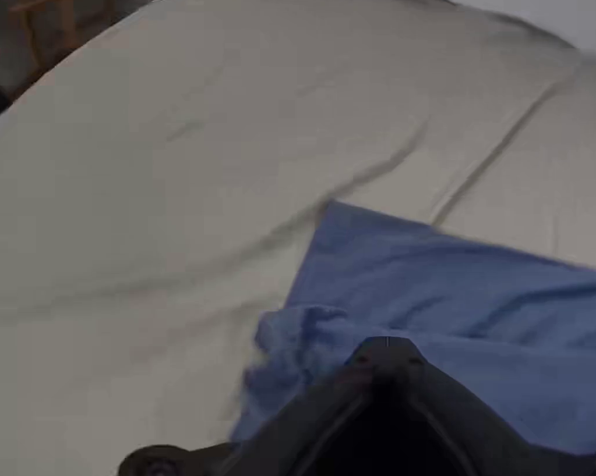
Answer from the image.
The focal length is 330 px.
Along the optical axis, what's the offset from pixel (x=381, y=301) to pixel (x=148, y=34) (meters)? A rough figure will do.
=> 0.51 m
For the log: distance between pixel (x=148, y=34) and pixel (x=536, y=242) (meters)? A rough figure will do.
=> 1.03 m
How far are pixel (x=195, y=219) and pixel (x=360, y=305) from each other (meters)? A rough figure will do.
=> 0.20 m
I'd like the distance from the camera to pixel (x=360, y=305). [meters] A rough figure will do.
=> 0.28 m
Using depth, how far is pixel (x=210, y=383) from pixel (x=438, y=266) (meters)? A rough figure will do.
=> 0.23 m
